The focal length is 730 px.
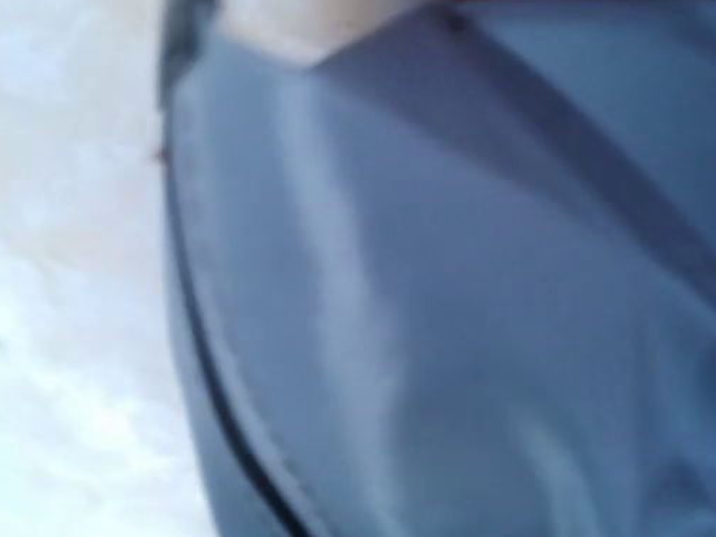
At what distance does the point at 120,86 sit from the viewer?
0.15 meters

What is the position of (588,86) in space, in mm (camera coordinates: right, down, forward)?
(48, -38, 146)

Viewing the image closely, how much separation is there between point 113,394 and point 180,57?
0.238 ft

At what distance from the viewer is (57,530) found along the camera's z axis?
15.0cm

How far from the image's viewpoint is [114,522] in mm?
150

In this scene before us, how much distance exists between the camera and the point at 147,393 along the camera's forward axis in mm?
149

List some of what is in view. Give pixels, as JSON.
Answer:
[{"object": "grey-blue pouch", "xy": [495, 306]}]

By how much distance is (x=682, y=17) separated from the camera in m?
0.15

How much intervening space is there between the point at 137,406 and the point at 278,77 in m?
0.07

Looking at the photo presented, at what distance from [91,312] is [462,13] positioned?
3.96 inches

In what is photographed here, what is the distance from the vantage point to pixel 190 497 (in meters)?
0.15

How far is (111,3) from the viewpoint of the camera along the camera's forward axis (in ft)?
0.48

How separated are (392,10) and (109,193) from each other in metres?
0.07

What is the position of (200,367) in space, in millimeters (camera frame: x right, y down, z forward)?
(-33, 21, 150)

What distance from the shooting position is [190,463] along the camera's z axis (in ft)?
0.49
